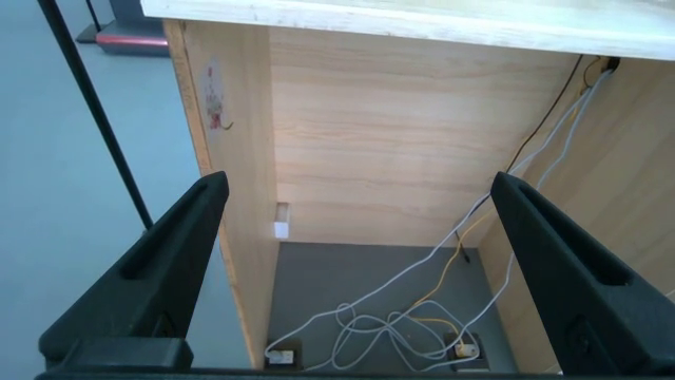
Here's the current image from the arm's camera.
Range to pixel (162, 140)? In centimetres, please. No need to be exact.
Approx. 169 centimetres.
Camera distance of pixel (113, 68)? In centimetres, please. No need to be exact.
Approx. 200 centimetres.
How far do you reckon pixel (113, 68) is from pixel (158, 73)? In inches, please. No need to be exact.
Approx. 10 inches.
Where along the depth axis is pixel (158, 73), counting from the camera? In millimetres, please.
Approx. 2006 millimetres.
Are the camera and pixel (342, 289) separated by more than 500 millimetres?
Yep.
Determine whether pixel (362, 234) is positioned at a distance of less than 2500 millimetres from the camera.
Yep.
